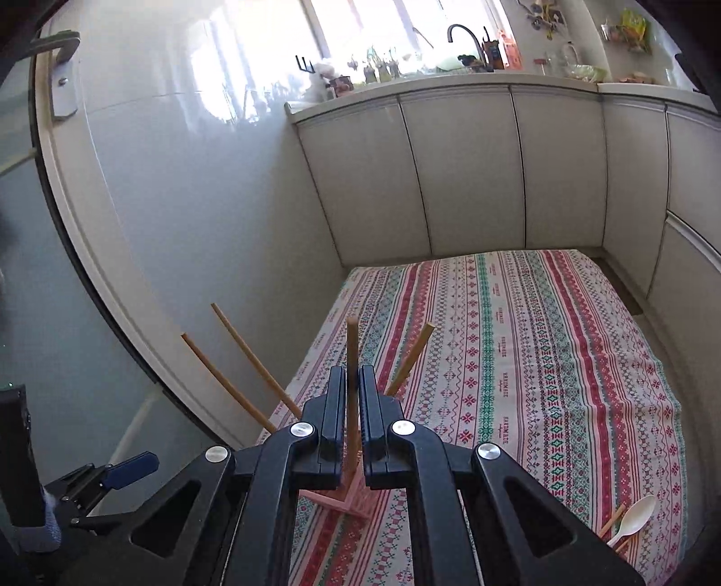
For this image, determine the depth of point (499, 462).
6.0 cm.
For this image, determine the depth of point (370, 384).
10.5 cm.
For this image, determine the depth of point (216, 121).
53.4 cm.
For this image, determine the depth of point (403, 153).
86.8 cm.
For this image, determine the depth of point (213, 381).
39.3 cm.
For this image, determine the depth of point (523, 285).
45.5 cm.
